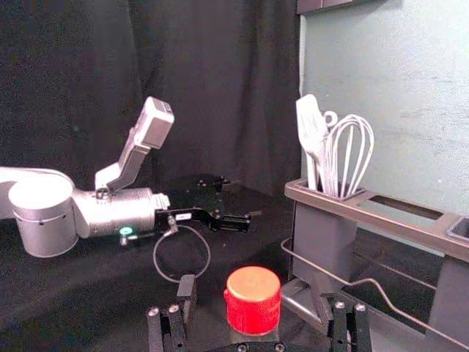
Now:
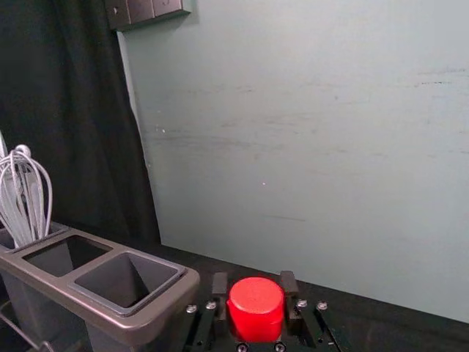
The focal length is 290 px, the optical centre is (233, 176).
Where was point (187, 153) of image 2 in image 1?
hidden
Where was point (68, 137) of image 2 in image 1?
[242, 111]
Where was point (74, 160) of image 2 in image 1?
[242, 133]
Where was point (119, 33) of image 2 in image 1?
[302, 17]
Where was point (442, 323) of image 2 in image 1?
out of view
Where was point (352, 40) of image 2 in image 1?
out of view
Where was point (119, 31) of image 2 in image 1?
[302, 15]
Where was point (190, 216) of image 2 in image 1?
hidden
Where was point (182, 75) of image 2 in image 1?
[365, 61]
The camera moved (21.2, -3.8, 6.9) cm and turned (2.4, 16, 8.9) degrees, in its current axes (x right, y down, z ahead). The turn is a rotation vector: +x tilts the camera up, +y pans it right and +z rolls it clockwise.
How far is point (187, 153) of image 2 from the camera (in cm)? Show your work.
In image 1: hidden, so can't triangulate
Depth by eye: about 84.1 cm
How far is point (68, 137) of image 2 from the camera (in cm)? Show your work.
In image 1: (242, 111)
Lens distortion: small
Without the rotation = (242, 111) rotated by (-2.4, -16, -8.9) degrees = (150, 127)
Disparity in x = 150 - 68 = 82 px
Pixels from centre = 150 - 233 = -83 px
Depth = (focal length * move right - pixels from centre * move ahead) / disparity = (290 * 21.2 - (-83) * 6.9) / 82 = (6148 - (-572.7)) / 82 = 6720.7 / 82 = 82.0 cm
